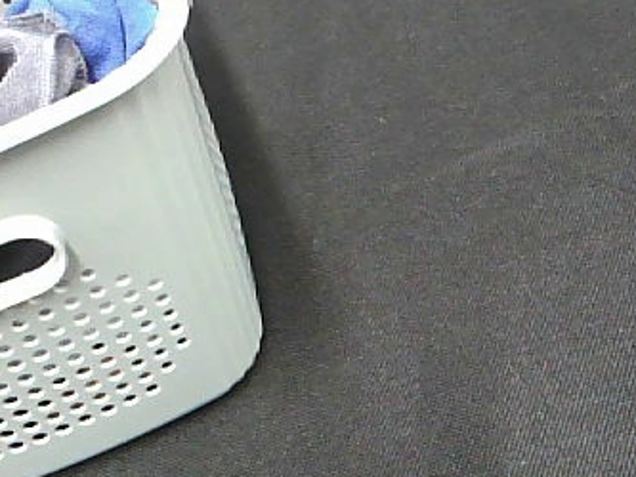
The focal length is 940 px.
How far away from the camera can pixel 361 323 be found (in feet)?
1.492

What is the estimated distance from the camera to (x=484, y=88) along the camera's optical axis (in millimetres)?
557

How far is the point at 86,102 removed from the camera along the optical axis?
0.946 feet

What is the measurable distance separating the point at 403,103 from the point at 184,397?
23.5 cm

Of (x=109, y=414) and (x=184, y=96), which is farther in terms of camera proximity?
(x=109, y=414)

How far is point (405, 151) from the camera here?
1.745ft

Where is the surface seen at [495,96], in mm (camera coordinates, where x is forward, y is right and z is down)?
(550, 102, -82)

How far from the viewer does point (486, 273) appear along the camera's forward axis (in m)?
0.463

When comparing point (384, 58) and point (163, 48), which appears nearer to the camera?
point (163, 48)

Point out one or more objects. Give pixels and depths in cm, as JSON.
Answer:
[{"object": "bright blue cloth", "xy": [79, 6], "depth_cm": 51.9}, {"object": "perforated grey basket", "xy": [69, 315], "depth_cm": 35.0}]

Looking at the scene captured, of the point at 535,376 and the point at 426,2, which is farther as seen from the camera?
the point at 426,2

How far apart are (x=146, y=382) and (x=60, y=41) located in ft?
0.535

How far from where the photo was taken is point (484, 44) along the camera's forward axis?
584 mm

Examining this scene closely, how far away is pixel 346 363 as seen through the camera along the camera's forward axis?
44.1 centimetres

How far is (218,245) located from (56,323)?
71 millimetres

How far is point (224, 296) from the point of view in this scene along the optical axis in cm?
39.4

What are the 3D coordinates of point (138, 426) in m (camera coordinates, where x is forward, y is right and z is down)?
(0.417, -0.080, 0.084)

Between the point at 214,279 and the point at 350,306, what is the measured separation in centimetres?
10.1
